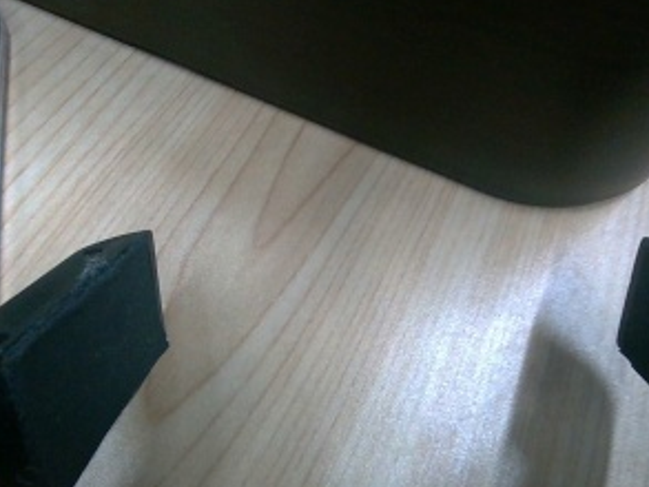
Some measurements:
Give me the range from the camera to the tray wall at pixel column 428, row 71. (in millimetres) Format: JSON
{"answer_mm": 92}
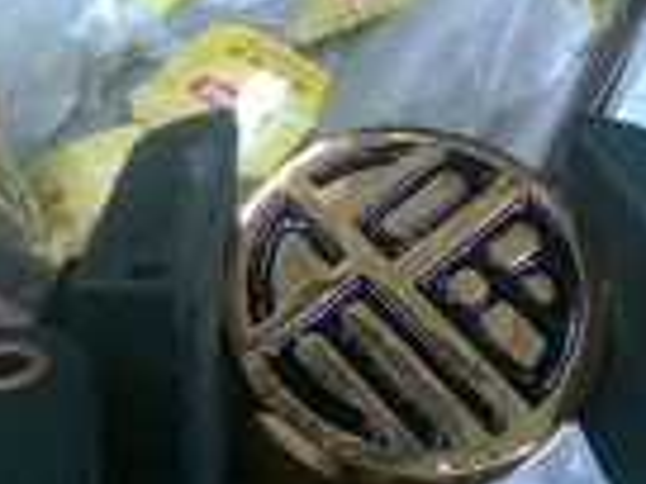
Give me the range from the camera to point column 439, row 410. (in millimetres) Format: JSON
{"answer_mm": 80}
